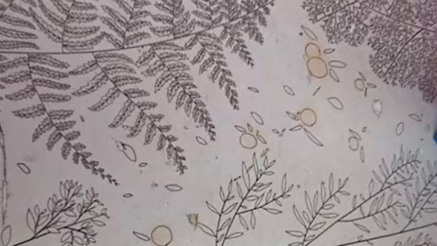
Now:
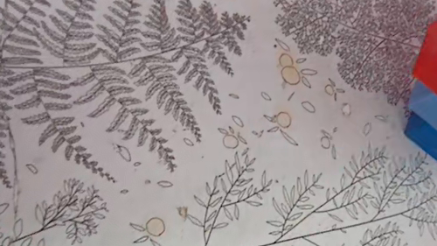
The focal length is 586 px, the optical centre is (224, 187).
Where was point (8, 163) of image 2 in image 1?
out of view
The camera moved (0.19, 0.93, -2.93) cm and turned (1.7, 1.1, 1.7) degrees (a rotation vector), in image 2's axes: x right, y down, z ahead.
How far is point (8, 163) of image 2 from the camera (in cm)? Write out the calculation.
In image 1: out of view, so can't triangulate
Estimated depth ≈ 23.8 cm
